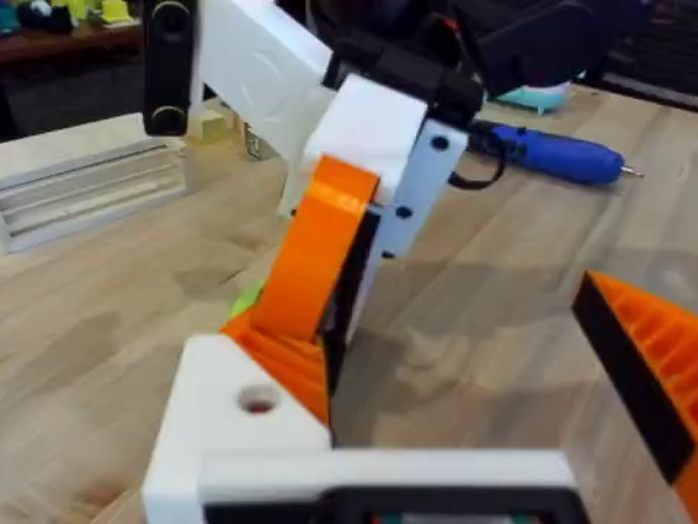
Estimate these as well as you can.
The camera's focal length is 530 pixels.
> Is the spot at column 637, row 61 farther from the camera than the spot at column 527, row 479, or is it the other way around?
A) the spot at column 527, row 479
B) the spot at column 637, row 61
B)
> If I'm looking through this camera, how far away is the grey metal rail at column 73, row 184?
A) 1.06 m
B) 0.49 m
B)
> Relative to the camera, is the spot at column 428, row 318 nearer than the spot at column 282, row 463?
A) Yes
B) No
B)
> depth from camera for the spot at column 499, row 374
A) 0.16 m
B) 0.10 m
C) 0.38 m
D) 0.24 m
C)
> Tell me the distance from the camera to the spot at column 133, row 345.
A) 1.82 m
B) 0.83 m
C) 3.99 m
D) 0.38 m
D)
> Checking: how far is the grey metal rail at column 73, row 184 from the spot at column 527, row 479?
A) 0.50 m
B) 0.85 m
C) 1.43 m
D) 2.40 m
A)
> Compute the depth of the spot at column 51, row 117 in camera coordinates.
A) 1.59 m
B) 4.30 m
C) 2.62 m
C)
